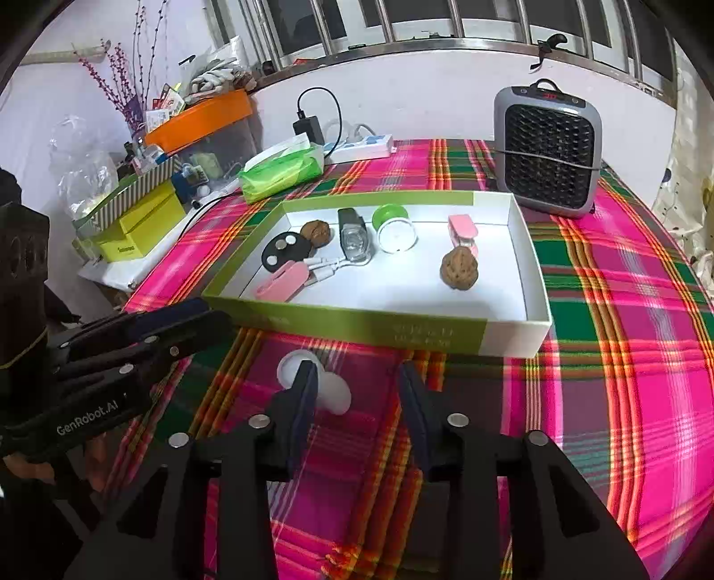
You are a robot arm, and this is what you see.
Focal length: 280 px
Can you tell me which is farther away, the point at [244, 474] or the point at [285, 324]?
The point at [285, 324]
What's the camera depth reading for the point at [353, 341]?
~176 millimetres
Determine whether the point at [487, 424] or the point at [506, 218] is closer to the camera.
The point at [487, 424]
What's the distance between the point at [244, 474] and the point at [285, 324]?
~135 millimetres
What's the camera's distance to the point at [168, 418]?
~164 millimetres
